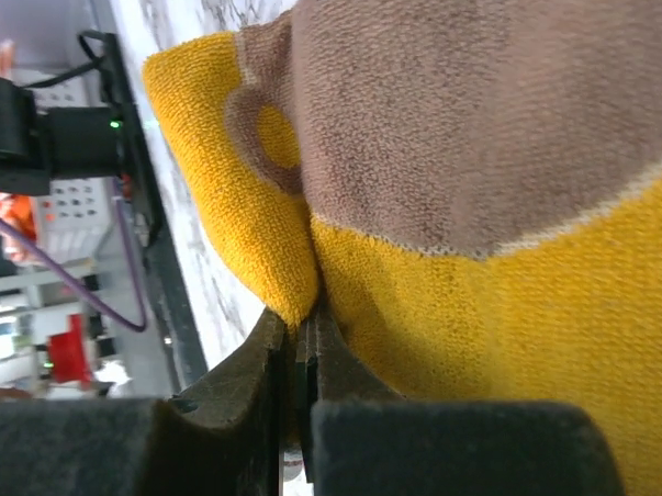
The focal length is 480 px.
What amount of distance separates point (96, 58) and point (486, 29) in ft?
1.446

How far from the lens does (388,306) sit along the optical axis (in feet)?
0.433

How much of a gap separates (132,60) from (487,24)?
14.52 inches

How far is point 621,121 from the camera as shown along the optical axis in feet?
0.279

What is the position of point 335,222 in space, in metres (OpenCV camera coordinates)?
(0.001, -0.007, 0.132)

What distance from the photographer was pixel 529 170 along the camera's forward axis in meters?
0.097

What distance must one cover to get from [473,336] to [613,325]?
31 millimetres

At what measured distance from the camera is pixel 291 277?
0.427 ft

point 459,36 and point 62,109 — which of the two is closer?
point 459,36

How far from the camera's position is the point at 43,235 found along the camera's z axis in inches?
21.92

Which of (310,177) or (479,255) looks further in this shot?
(310,177)

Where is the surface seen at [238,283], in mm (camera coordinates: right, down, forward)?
(-52, 20, 265)

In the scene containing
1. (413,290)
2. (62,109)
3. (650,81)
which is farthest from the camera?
(62,109)

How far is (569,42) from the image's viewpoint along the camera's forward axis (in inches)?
3.42

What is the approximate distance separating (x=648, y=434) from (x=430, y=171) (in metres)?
0.069

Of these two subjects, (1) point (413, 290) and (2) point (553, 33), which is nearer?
(2) point (553, 33)

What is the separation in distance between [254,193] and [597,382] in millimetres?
93

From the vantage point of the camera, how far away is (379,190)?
123mm

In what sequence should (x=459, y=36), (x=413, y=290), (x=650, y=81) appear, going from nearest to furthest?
(x=650, y=81) → (x=459, y=36) → (x=413, y=290)

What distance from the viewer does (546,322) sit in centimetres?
10.1

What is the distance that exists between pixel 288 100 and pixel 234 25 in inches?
4.10

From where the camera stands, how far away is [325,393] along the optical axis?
3.06 inches

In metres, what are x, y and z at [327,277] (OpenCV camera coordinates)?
(-0.001, 0.008, 0.138)
